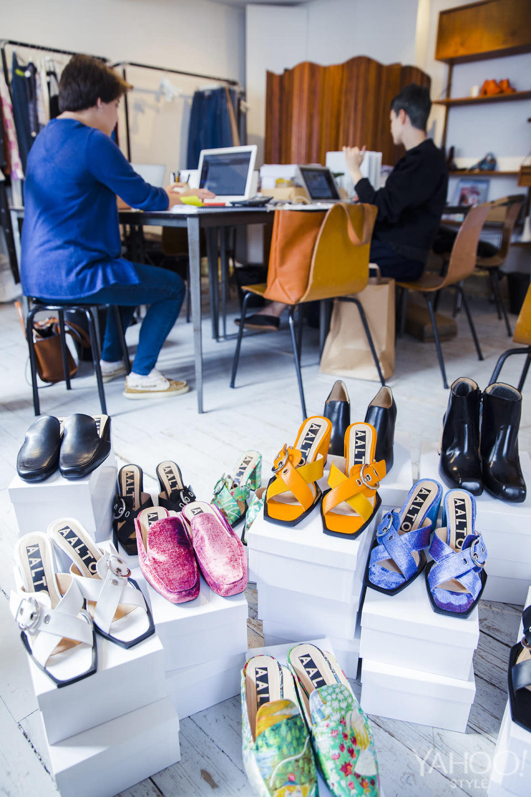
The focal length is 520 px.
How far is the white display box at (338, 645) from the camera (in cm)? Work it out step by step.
Endpoints: (264, 641), (358, 659)
Physical span ≈ 17.9 cm
Apparent span = √((358 - 264)² + (659 - 641)²) = 96 px
Distance from the camera = focal length · physical span / apparent span = 520 · 17.9 / 96 = 97.0 cm
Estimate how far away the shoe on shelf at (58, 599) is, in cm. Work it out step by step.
Endpoints: (21, 536), (78, 680)
Physical span ≈ 22.6 cm
Apparent span = √((78 - 21)² + (680 - 536)²) = 155 px
Distance from the camera = focal length · physical span / apparent span = 520 · 22.6 / 155 = 75.8 cm
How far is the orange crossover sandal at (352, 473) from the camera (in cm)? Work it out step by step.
Endpoints: (369, 424), (341, 537)
Physical span ≈ 21.6 cm
Apparent span = √((369 - 341)² + (537 - 424)²) = 116 px
Distance from the camera = focal length · physical span / apparent span = 520 · 21.6 / 116 = 96.8 cm
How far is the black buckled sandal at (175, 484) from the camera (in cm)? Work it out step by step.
Endpoints: (174, 462), (174, 511)
Physical span ≈ 12.2 cm
Apparent span = 511 - 462 = 49 px
Distance from the camera = focal length · physical span / apparent span = 520 · 12.2 / 49 = 129.5 cm
